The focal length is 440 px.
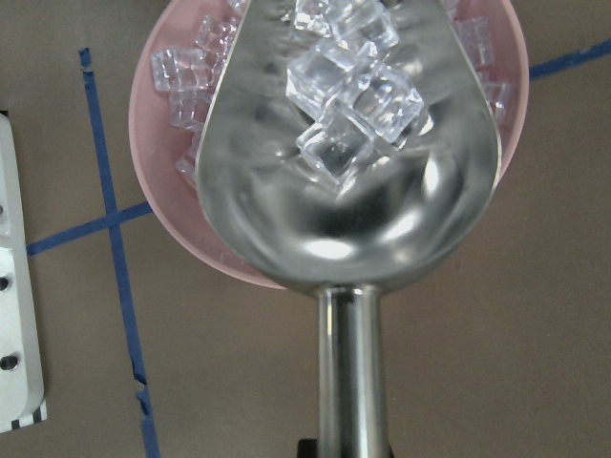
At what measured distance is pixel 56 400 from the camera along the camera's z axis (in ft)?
1.08

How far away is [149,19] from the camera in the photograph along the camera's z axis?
14.56 inches

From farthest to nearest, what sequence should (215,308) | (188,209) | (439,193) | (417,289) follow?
(215,308)
(417,289)
(188,209)
(439,193)

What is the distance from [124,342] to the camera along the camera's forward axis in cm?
32.4

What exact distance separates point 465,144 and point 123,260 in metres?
0.28

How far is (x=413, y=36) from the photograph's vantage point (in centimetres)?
15.8

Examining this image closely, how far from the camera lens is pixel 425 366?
273mm

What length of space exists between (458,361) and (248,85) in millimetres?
210

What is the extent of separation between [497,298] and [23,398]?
0.34 meters

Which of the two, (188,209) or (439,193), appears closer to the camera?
(439,193)

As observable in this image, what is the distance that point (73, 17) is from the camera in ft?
1.28

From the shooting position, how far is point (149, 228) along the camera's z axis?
33.6 centimetres

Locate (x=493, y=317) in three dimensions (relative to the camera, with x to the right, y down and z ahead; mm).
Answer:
(114, 55, 269)

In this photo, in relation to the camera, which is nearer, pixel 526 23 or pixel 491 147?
pixel 491 147

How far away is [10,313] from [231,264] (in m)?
0.23

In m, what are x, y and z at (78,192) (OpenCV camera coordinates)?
(-0.184, -0.029, 0.357)

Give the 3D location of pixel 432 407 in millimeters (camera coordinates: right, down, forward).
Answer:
(77, 110, 268)

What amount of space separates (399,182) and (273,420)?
0.22m

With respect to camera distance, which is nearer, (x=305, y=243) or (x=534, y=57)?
(x=305, y=243)

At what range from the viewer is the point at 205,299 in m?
0.31

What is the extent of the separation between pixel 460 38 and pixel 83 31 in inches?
12.77

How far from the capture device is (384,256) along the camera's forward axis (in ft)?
0.42

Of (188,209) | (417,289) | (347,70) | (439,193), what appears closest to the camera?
(439,193)
